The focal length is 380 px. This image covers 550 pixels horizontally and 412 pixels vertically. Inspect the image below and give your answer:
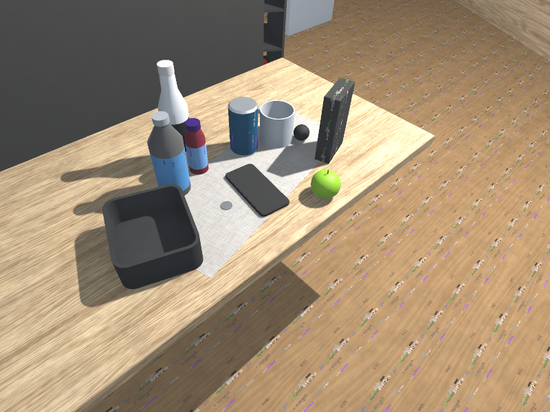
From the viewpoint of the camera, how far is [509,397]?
1.165 metres

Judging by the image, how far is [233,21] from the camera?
1165 millimetres

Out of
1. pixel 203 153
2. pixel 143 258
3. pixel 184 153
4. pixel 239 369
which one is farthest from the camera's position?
pixel 239 369

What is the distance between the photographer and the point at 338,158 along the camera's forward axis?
903mm

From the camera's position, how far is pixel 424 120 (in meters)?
2.195

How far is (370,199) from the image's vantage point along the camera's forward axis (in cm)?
173.3

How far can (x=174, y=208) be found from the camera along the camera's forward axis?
30.21 inches

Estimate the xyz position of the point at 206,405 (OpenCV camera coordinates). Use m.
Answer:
(-0.202, 0.589, 1.115)

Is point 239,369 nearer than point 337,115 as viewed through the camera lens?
No

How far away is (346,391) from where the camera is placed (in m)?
1.157

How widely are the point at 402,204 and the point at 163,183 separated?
1249 millimetres

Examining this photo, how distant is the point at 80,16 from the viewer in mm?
863

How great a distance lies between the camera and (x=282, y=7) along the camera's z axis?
5.048 feet

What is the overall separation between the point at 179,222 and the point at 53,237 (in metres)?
0.233

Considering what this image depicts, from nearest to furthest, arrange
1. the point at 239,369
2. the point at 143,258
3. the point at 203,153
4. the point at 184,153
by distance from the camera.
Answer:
the point at 143,258, the point at 184,153, the point at 203,153, the point at 239,369

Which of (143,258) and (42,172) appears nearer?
(143,258)

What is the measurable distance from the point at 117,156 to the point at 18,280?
34.4cm

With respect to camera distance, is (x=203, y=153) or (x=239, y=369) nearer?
(x=203, y=153)

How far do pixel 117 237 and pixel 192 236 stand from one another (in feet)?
0.470

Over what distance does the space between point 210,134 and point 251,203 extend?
0.884 ft

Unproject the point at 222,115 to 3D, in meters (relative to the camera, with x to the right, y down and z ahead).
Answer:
(-0.140, -0.241, 1.006)

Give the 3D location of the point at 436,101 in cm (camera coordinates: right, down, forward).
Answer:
(100.3, -64.5, 234.2)

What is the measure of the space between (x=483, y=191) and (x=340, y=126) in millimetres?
1274
